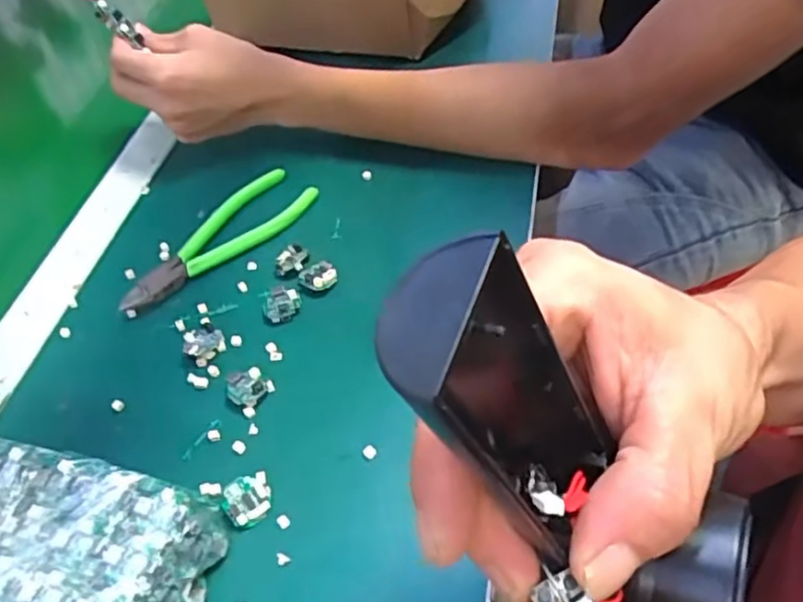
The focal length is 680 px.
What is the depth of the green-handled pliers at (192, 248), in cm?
47.8
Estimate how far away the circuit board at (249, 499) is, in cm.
34.6
